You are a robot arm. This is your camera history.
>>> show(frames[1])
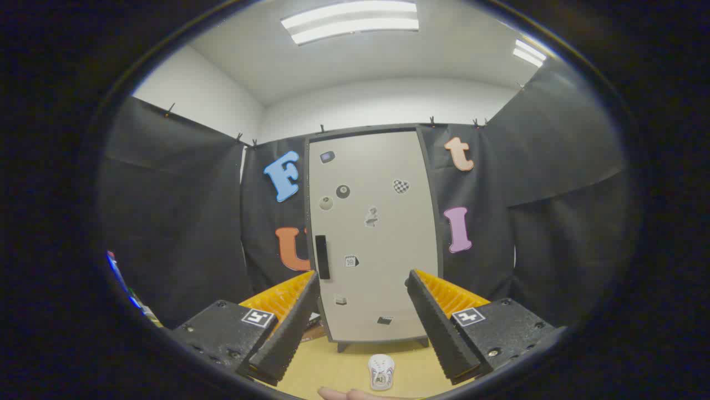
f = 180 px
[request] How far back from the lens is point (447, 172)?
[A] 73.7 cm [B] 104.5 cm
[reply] B
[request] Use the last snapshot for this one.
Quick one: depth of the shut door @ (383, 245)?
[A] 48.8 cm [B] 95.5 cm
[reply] A
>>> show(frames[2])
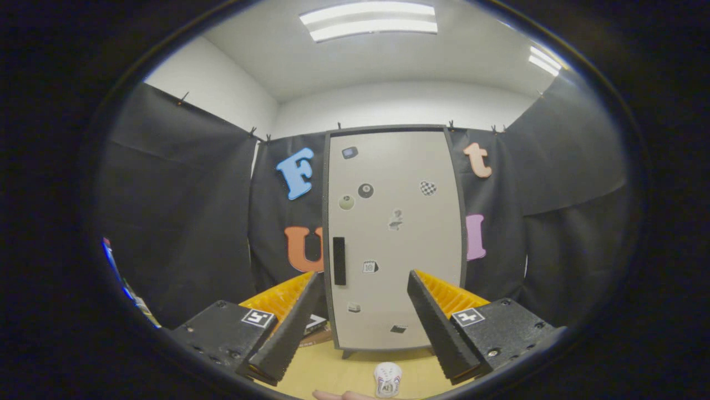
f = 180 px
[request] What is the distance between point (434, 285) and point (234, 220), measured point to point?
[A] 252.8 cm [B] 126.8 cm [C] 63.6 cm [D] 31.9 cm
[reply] B
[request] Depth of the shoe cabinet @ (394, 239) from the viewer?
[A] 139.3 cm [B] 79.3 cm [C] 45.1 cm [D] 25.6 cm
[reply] C
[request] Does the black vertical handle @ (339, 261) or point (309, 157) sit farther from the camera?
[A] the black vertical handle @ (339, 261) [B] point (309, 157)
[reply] B
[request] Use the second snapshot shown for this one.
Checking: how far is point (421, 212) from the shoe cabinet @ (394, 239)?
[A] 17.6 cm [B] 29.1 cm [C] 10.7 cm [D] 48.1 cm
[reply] C
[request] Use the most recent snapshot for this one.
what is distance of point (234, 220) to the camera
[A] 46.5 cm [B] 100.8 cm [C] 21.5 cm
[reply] B
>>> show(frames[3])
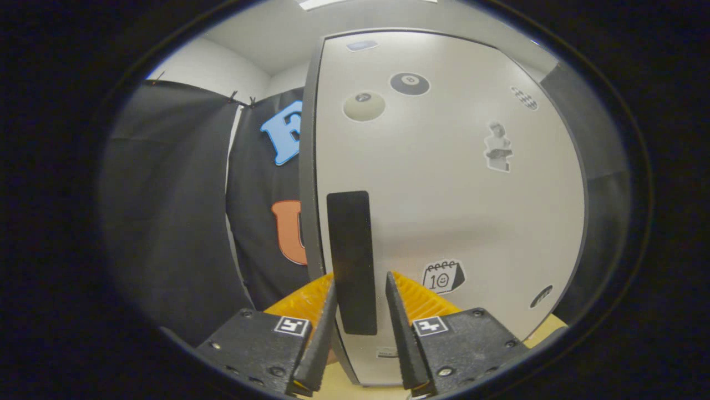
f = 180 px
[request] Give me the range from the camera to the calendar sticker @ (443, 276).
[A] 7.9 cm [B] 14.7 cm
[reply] B
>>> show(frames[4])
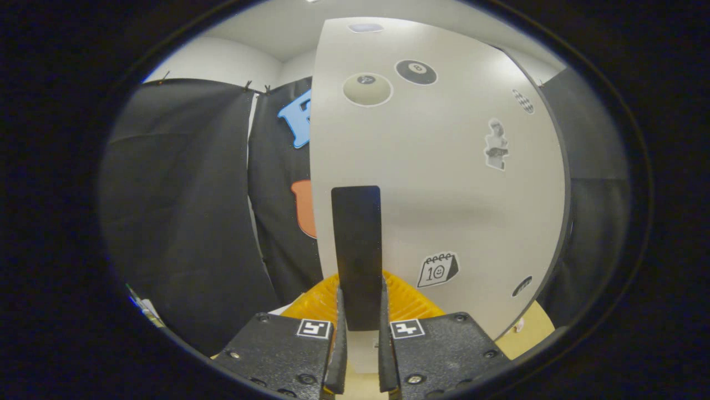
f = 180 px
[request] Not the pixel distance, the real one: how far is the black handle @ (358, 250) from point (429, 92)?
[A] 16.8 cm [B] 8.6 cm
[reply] A
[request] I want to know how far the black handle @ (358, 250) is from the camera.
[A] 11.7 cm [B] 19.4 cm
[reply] A
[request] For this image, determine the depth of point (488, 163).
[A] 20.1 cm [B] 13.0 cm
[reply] B
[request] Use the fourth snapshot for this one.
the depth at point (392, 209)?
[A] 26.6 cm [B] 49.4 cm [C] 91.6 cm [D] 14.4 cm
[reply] D
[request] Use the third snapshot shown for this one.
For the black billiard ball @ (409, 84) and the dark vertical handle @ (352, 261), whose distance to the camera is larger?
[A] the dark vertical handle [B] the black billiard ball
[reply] B
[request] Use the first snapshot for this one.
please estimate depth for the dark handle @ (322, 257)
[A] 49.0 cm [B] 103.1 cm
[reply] A
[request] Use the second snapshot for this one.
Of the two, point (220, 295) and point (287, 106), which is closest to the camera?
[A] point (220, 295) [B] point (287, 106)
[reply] A
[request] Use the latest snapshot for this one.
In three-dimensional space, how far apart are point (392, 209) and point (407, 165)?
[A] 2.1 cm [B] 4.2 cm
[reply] B
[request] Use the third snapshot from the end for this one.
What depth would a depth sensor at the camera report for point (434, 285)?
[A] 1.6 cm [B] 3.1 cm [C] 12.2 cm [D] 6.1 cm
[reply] C
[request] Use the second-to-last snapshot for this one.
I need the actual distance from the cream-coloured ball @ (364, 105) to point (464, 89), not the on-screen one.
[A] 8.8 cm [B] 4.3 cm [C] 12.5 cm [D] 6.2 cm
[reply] C
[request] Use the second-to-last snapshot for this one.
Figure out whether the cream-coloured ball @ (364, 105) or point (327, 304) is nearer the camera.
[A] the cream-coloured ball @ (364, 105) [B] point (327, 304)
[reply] B
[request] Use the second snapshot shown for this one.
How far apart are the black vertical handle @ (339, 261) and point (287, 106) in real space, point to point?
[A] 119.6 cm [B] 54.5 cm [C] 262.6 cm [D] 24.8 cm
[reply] C
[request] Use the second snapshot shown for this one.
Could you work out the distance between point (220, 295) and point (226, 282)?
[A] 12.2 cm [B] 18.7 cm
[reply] A
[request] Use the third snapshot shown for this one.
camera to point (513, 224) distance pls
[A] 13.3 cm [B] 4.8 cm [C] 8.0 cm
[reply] A
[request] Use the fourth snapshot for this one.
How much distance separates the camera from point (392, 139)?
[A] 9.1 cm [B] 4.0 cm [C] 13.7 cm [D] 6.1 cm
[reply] C
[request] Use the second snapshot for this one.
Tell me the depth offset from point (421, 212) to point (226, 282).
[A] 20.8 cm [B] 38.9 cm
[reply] B
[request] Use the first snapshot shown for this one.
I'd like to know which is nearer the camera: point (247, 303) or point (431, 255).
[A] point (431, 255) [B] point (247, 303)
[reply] B
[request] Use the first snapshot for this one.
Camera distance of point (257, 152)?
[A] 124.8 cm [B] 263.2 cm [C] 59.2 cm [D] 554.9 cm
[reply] A
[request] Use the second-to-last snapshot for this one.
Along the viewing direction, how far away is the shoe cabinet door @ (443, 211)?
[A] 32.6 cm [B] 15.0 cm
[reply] B
